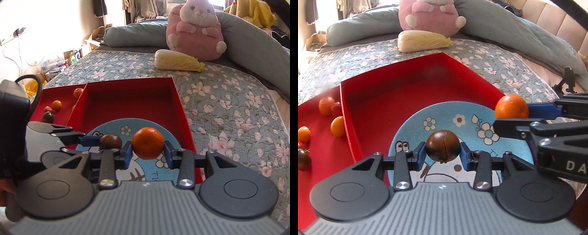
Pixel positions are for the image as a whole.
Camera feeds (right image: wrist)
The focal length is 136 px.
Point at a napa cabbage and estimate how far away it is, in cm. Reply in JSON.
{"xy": [423, 41], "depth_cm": 41.9}
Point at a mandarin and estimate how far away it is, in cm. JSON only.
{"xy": [511, 107], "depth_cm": 12.1}
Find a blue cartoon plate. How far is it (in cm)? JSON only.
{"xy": [461, 119], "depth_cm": 23.0}
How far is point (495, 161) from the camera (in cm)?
9.4
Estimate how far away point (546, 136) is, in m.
0.074
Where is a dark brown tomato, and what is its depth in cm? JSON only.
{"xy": [442, 145], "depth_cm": 13.2}
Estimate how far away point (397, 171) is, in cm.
7.3
